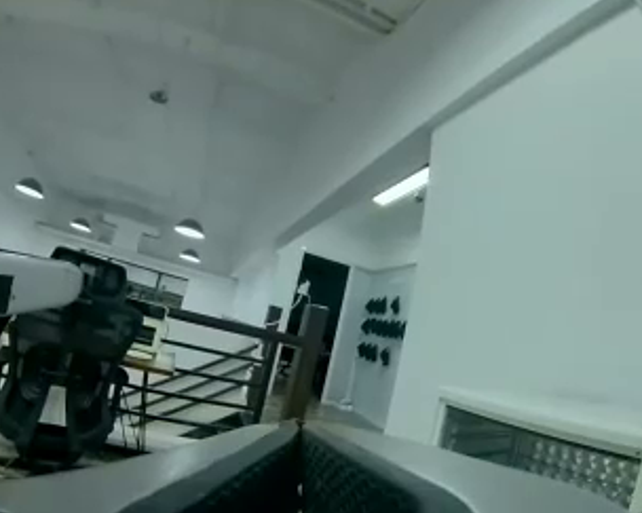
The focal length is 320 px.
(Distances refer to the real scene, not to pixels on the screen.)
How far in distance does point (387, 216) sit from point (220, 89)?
2.932 meters

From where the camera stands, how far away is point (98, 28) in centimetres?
237.1

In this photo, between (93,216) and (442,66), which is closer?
(442,66)

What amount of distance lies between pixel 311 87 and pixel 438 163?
7.827 ft

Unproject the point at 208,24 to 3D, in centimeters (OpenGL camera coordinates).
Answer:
(-102.0, 215.8, -246.6)

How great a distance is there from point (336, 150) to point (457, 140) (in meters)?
1.471

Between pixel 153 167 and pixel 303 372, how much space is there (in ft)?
14.532

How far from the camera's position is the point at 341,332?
16.841ft

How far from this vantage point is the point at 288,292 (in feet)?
15.178

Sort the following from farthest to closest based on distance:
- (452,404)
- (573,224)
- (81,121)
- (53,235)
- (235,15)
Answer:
(53,235) > (81,121) > (235,15) > (573,224) > (452,404)

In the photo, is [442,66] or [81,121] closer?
[442,66]

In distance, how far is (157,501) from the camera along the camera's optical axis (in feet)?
0.177

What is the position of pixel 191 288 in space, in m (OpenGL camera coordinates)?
(-2.286, -0.553, -5.308)

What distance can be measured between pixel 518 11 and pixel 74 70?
14.068 feet

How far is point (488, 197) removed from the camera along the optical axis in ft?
3.425

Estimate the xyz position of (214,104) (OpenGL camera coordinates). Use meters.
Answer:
(-1.267, 1.839, -3.501)

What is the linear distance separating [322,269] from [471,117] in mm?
4197

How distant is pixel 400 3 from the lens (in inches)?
76.87

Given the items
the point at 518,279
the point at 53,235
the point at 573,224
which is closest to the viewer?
the point at 573,224

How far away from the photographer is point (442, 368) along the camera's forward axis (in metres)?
1.013

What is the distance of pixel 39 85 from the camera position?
2987mm

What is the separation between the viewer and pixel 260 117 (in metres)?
3.701
